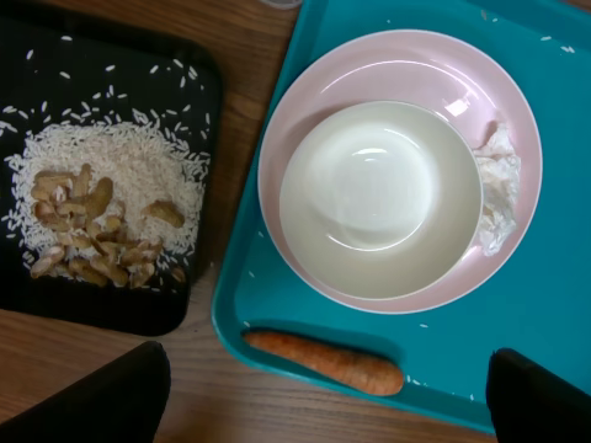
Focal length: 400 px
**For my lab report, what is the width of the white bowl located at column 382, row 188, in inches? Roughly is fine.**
5 inches

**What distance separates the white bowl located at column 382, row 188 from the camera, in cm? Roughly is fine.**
28 centimeters

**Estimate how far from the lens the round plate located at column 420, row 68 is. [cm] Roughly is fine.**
26 centimeters

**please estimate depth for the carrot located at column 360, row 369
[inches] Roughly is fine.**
12 inches

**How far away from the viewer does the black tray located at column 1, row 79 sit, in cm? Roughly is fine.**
26 centimeters

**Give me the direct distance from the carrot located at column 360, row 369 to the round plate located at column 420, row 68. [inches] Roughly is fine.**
8 inches

